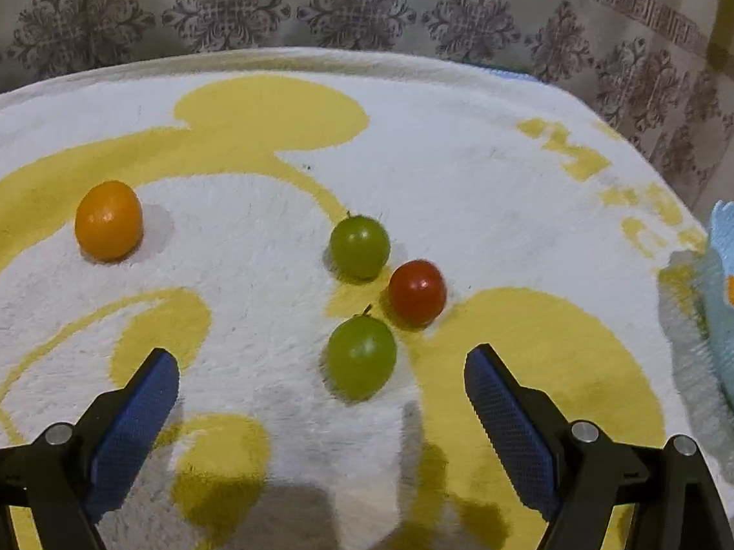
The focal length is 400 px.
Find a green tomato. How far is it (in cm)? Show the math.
Position in the image: (363, 347)
Edge pixels: (361, 314), (361, 400)
Span in pixels = 400 - 314 = 86 px
Physical span: about 3.3 cm
Distance = focal length * physical span / span in pixels = 400 * 3.3 / 86 = 15.3 cm
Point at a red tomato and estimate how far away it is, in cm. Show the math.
Position in the image: (416, 289)
Edge pixels: (405, 263), (428, 322)
Span in pixels = sqrt((428 - 405)^2 + (322 - 263)^2) = 63 px
Physical span: about 2.8 cm
Distance = focal length * physical span / span in pixels = 400 * 2.8 / 63 = 17.8 cm
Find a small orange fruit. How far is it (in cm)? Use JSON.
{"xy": [108, 219], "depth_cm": 17.4}
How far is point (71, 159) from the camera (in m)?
0.23
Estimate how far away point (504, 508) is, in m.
0.12
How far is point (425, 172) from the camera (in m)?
0.26
